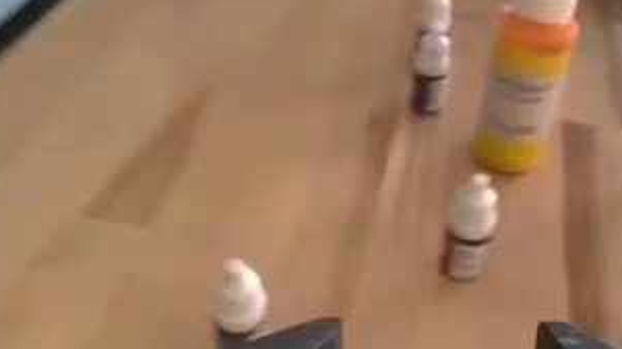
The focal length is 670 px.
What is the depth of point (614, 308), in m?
0.28
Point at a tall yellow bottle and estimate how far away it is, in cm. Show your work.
Position in the image: (540, 27)
Endpoints: (499, 33), (573, 52)
Apparent span = √((573 - 499)² + (52 - 33)²) = 76 px
Physical span ≈ 3.4 cm
Distance from the camera = focal length × physical span / apparent span = 670 × 3.4 / 76 = 30.0 cm
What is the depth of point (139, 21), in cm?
41.9
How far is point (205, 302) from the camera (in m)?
0.27
